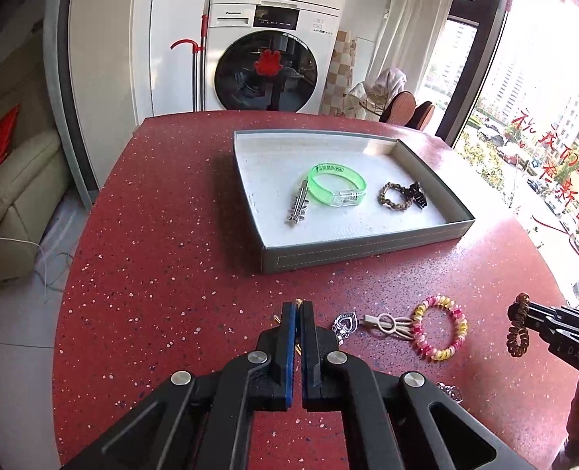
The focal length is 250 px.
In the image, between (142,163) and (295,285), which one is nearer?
(295,285)

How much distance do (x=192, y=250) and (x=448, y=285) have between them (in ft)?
0.89

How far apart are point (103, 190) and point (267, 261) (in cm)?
25.2

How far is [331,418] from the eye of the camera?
0.443 ft

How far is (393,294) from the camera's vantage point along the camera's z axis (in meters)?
0.21

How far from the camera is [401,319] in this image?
19.2cm

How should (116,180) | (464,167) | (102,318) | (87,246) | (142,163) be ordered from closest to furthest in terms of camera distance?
(102,318) < (87,246) < (116,180) < (142,163) < (464,167)

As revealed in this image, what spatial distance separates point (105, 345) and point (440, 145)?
0.75 m

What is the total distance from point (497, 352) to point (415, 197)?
235 mm

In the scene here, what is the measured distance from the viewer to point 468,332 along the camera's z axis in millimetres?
190

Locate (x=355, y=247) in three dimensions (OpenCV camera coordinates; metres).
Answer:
(0.060, 0.011, 0.216)

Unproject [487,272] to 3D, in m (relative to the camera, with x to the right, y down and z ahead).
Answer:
(0.267, 0.048, 0.251)

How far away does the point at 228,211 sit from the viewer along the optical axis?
0.841ft

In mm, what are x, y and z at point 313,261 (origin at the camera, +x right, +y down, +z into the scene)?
(21, 23, 213)

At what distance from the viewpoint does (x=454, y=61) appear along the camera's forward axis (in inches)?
37.01

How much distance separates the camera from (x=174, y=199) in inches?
10.25

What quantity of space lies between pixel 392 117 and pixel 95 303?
103.6 centimetres

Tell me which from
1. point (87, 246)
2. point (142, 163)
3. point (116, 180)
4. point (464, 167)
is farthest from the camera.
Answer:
point (464, 167)

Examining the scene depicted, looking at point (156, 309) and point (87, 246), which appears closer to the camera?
point (156, 309)

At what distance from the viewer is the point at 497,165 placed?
331.0 cm

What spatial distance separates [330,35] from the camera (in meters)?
0.87

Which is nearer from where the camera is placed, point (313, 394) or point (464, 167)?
point (313, 394)

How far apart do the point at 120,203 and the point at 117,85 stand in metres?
0.72
